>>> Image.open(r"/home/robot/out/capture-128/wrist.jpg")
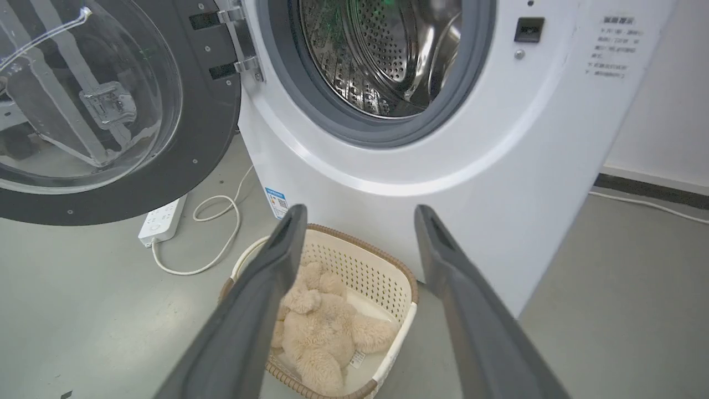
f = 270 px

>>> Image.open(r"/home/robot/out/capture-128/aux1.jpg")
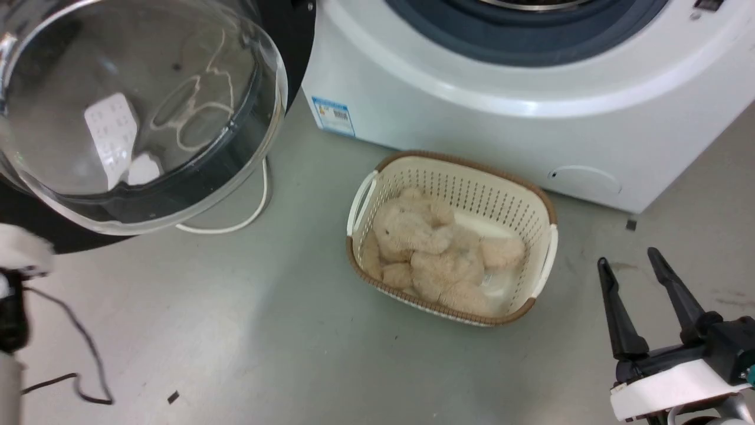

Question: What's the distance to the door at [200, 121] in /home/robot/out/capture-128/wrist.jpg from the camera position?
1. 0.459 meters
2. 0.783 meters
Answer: 1

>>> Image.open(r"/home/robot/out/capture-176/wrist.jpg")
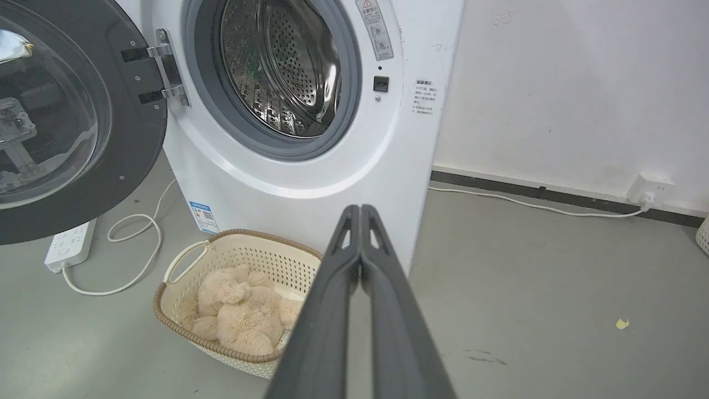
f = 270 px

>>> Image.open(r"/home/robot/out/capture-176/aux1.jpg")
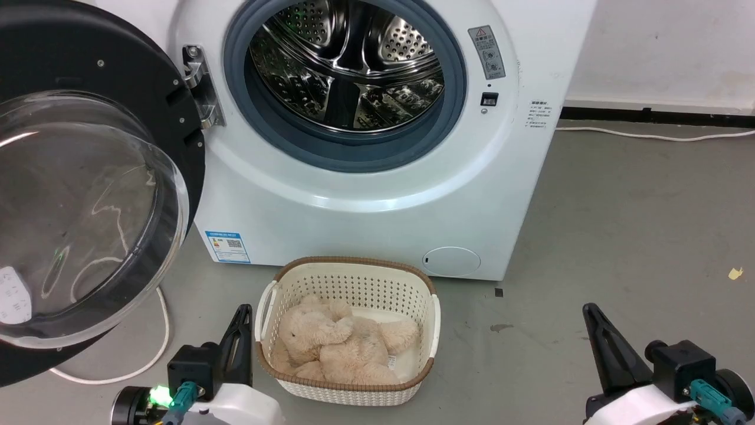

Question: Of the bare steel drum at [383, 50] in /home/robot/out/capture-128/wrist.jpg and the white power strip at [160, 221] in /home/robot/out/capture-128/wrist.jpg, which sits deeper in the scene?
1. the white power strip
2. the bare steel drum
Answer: 1

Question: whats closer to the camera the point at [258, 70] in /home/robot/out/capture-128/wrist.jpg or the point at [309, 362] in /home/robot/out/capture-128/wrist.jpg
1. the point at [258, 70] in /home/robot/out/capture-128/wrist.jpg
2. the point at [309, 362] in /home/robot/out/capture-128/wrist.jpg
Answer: 2

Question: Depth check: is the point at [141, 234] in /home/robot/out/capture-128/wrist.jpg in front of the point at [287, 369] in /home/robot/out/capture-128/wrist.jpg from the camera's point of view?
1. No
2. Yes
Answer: 1

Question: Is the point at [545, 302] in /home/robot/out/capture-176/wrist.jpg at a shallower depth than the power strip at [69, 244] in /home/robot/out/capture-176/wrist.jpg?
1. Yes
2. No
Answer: 1

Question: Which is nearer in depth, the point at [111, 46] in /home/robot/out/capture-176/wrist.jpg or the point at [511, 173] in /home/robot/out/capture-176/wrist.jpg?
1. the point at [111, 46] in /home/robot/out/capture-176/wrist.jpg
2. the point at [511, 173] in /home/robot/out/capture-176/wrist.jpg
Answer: 1

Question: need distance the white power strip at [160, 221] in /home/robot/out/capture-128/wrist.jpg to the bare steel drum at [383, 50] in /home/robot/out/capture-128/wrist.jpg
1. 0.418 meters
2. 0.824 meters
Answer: 2

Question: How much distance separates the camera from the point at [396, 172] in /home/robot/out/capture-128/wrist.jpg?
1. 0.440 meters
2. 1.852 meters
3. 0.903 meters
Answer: 1

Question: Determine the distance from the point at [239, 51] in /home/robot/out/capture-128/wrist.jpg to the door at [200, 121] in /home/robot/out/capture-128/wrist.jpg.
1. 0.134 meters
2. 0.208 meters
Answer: 1

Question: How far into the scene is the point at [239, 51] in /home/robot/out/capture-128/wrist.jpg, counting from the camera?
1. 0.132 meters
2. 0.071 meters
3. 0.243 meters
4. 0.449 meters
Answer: 4

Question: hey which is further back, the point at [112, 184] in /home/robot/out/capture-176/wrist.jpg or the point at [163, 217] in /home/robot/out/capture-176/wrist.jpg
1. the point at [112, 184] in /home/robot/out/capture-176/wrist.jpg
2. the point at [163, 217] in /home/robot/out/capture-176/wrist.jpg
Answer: 2

